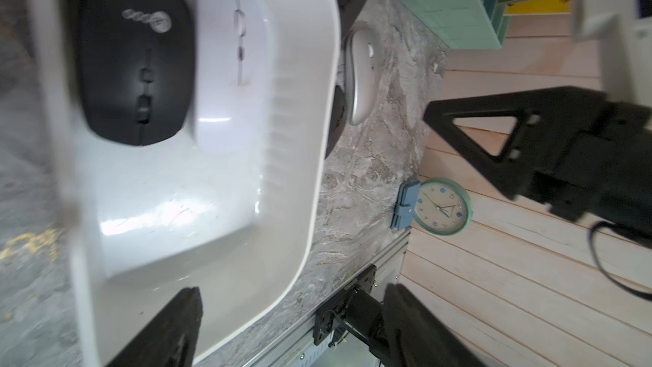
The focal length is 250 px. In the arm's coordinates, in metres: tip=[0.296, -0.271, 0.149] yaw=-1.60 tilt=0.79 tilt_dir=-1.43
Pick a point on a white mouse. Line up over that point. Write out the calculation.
White mouse: pixel (230, 17)
Going straight down, the gripper lands at: (166, 181)
Gap right in the image ≈ 0.049 m
Gap up in the image ≈ 0.102 m
Image right, in the arm's axes = (cos(yaw), sin(yaw)) = (cos(-1.60), sin(-1.60)) = (-0.029, -1.000)
Image up, in the arm's axes = (-sin(yaw), cos(yaw)) = (1.000, -0.029)
Move = gap right · image right + gap up · image up = 0.049 · (-0.029, -1.000) + 0.102 · (1.000, -0.029) = (0.101, -0.052) m
Goal = tip + move = (0.296, -0.271) + (0.101, -0.052) = (0.397, -0.323) m
Distance to move = √(0.101² + (-0.052)²) = 0.114 m
Already lined up (within 0.02 m)? 0.114 ≥ 0.02, so no
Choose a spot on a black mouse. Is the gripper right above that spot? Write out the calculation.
Black mouse: pixel (132, 30)
Going straight down, the gripper lands at: (166, 181)
Gap right in the image ≈ -0.012 m
Gap up in the image ≈ 0.093 m
Image right, in the arm's axes = (cos(yaw), sin(yaw)) = (cos(-1.60), sin(-1.60)) = (-0.029, -1.000)
Image up, in the arm's axes = (-sin(yaw), cos(yaw)) = (1.000, -0.029)
Move = gap right · image right + gap up · image up = -0.012 · (-0.029, -1.000) + 0.093 · (1.000, -0.029) = (0.093, 0.009) m
Goal = tip + move = (0.296, -0.271) + (0.093, 0.009) = (0.389, -0.262) m
Distance to move = √(0.093² + 0.009²) = 0.093 m
Lined up (within 0.02 m)? 0.093 ≥ 0.02, so no
